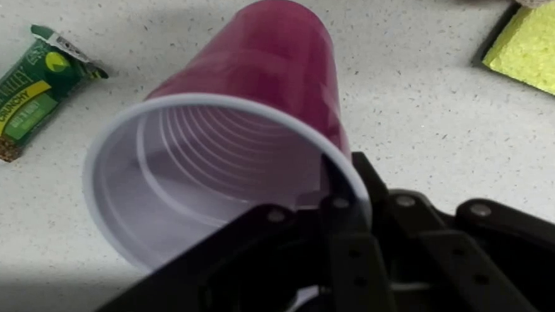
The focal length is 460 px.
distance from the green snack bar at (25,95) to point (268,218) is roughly 261 mm
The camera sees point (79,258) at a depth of 435 mm.
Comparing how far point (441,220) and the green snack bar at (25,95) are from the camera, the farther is the green snack bar at (25,95).
